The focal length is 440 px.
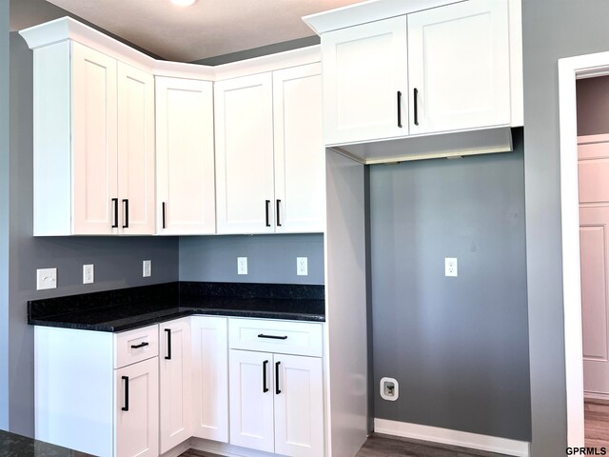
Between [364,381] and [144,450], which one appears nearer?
[144,450]

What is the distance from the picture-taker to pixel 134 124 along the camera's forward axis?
8.52 feet

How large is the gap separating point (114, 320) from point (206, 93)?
1514 millimetres

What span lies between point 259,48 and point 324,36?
1.05m

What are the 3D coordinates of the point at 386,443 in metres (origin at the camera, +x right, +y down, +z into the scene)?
(0.52, 1.35, 2.76)

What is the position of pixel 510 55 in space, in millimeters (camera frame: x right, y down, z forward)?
(890, -746, 1887)

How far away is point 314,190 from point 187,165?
865 mm

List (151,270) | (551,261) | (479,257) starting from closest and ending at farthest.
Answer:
(551,261)
(479,257)
(151,270)

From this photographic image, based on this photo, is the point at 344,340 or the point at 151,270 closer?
the point at 344,340

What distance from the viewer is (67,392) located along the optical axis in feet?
7.40

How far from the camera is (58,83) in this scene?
227 centimetres

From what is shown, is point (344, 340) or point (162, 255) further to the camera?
point (162, 255)

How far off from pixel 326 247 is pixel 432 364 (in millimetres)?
1130

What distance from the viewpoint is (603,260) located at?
3361 millimetres

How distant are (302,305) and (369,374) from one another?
2.22 ft

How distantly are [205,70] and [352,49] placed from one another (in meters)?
1.10

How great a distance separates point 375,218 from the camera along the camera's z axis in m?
2.93

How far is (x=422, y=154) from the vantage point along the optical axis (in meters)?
2.63

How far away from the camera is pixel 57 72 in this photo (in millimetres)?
2266

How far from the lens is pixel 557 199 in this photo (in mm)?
1845

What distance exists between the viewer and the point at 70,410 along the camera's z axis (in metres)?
2.25

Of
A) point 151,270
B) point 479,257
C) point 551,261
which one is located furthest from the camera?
point 151,270

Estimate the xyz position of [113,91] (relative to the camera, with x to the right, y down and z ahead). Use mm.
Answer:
(-1071, -767, 2453)
